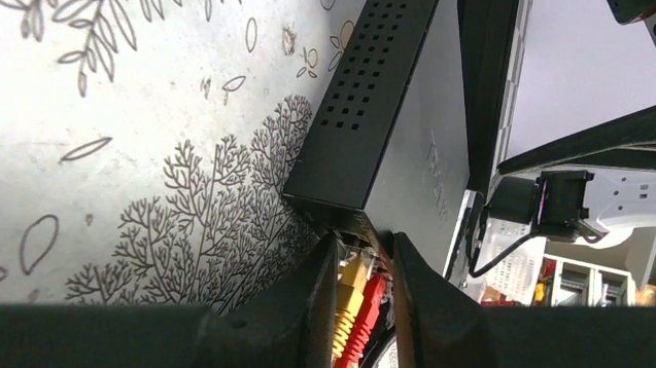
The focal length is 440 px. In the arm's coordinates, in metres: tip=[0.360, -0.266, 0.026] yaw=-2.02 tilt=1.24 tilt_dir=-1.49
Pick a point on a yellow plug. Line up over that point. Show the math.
Yellow plug: at (352, 281)
Where the gripper would land: (365, 236)
Error right in the image ≈ -0.010 m
Error up in the image ≈ -0.011 m
Image right, in the arm's axes = (cos(yaw), sin(yaw)) = (cos(-2.02), sin(-2.02)) = (-0.434, -0.901)
Image up, in the arm's axes = (-sin(yaw), cos(yaw)) = (0.901, -0.434)
Move = error right · image right + error up · image up = -0.010 · (-0.434, -0.901) + (-0.011) · (0.901, -0.434) = (-0.006, 0.014) m
New position = tip + move = (0.360, -0.266) + (-0.006, 0.014) = (0.354, -0.252) m
Distance to move = √((-0.006)² + 0.014²) = 0.015 m
Lined up before moving (within 0.02 m)? 0.015 < 0.02, so yes
